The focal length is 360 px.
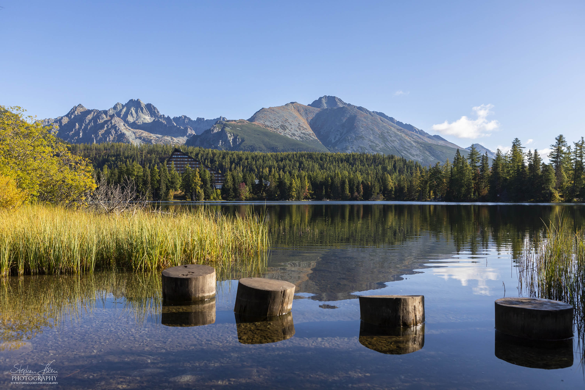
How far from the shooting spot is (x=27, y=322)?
6625 millimetres

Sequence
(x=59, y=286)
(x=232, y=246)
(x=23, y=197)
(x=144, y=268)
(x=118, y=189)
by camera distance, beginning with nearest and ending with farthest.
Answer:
1. (x=59, y=286)
2. (x=144, y=268)
3. (x=232, y=246)
4. (x=23, y=197)
5. (x=118, y=189)

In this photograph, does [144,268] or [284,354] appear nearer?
[284,354]

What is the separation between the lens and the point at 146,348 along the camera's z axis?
18.3 ft

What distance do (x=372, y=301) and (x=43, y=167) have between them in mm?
23943

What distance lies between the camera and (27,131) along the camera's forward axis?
22625 millimetres

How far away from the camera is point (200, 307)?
7.91m

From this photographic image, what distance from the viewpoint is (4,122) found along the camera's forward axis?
21.5 meters

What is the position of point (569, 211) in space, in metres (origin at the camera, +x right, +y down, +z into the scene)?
(37.84, 2.25, 48.84)

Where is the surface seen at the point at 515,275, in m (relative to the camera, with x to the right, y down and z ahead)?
(7.52, 2.70, 12.05)

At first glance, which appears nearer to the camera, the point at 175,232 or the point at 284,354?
the point at 284,354

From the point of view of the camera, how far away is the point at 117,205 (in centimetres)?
2084

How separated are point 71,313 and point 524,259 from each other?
52.3 feet

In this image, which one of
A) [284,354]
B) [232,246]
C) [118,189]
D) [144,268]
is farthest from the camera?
[118,189]

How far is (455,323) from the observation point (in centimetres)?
714

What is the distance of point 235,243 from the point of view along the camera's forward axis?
16328 millimetres

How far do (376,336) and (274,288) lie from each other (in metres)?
2.12

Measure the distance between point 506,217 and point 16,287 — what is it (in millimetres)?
45403

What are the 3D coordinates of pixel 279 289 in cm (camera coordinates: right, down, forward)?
(-26, 188, 710)

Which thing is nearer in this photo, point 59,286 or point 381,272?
point 59,286

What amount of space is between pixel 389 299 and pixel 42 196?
83.9 ft

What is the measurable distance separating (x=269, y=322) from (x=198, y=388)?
8.56 feet

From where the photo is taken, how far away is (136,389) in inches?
171
